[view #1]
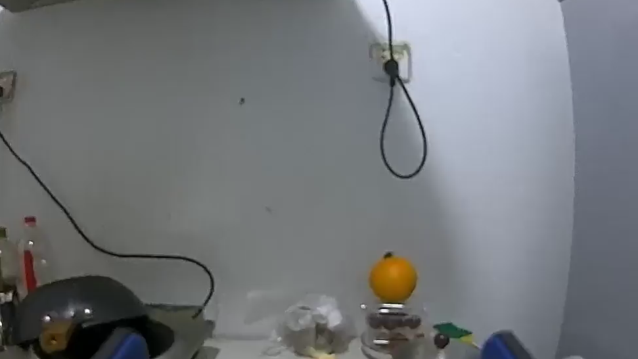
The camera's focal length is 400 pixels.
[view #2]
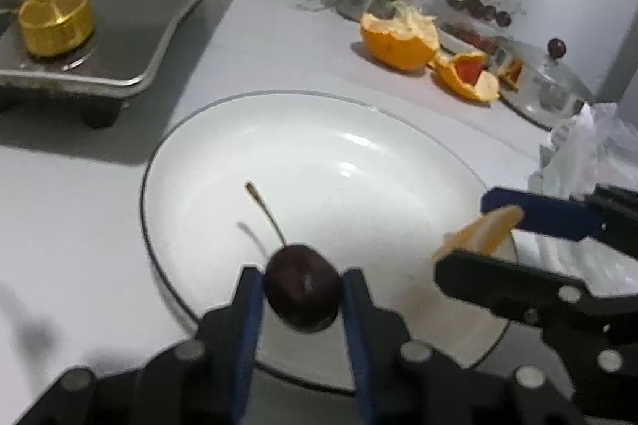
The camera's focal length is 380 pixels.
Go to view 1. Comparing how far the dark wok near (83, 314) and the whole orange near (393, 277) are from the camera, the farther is the whole orange.
